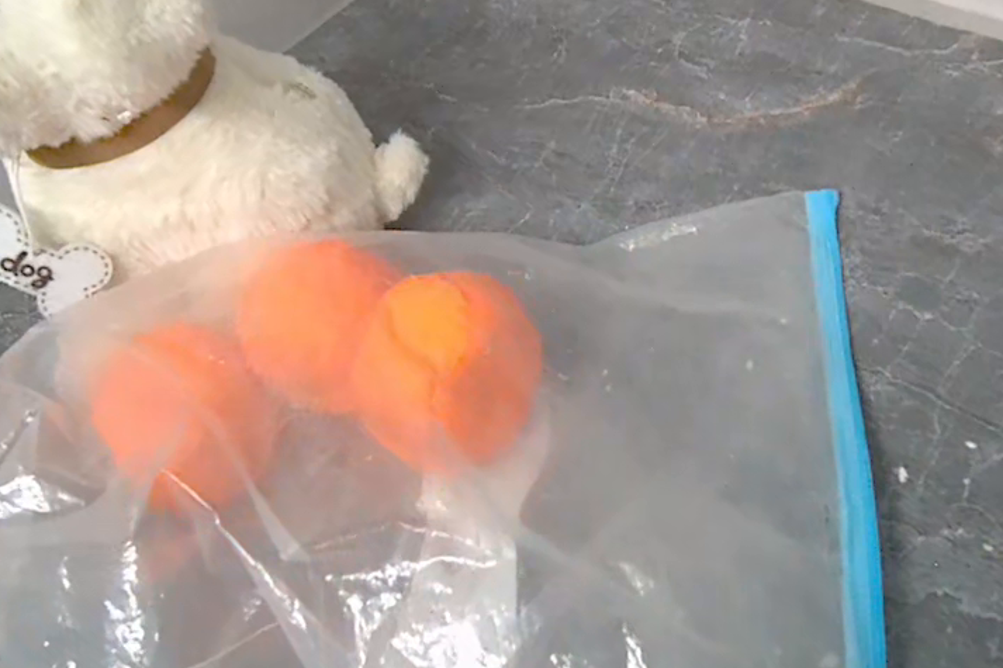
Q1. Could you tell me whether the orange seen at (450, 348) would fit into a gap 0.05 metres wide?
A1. No

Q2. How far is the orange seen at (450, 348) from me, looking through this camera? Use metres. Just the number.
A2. 0.333

